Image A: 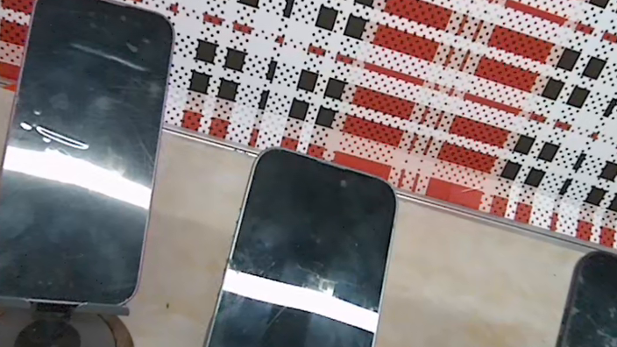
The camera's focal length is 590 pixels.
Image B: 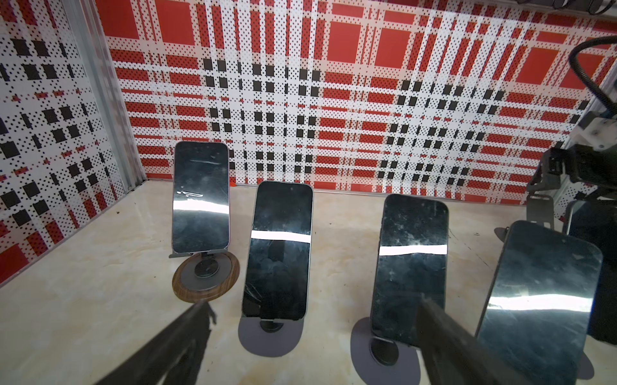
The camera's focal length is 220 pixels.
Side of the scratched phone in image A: left.
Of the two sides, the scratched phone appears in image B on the left.
